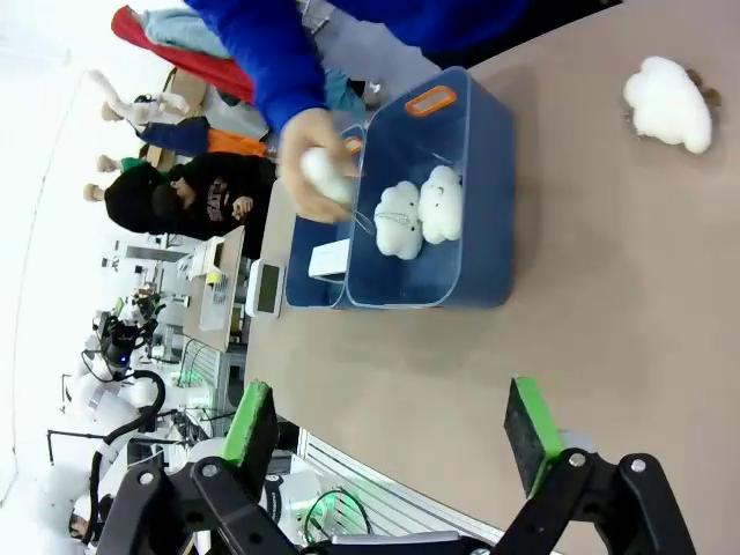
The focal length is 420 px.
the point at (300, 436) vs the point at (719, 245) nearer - The point at (719, 245).
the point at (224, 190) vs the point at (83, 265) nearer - The point at (224, 190).
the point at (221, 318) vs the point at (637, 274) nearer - The point at (637, 274).
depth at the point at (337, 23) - 3.1 metres.
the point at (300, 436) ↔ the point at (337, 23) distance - 3.4 metres.
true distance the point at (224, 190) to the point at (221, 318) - 1.1 metres.
